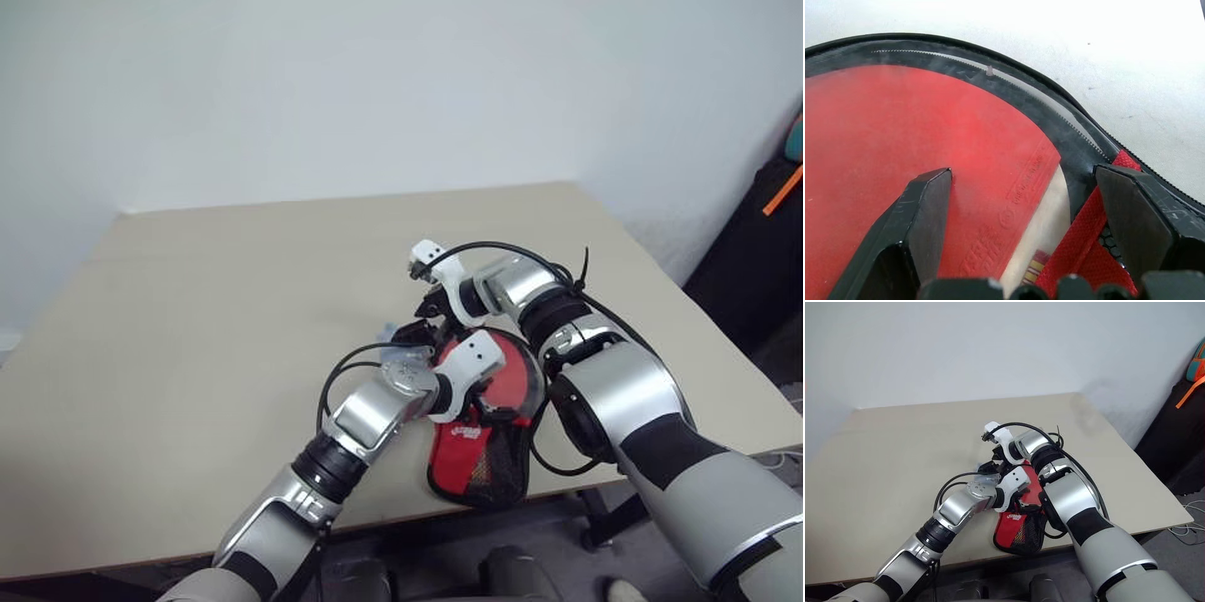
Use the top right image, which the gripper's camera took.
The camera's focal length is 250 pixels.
For the table tennis paddle @ (899, 143) versus the spot at pixel (922, 273), the deeper object is the table tennis paddle @ (899, 143).
The z-distance from the camera to the spot at pixel (1117, 248) is 88 millimetres.
From the camera, the spot at pixel (904, 111) is more distant than the spot at pixel (1163, 200) by 55 millimetres.
Comparing the spot at pixel (1118, 225) and the spot at pixel (921, 68), the more distant object is the spot at pixel (921, 68).
The spot at pixel (887, 139) has a depth from the camera of 115 millimetres.
From the table tennis paddle @ (899, 143) to the spot at pixel (887, 139) it is 6 millimetres.
The spot at pixel (1117, 248) and the spot at pixel (921, 68) are 127 millimetres apart.
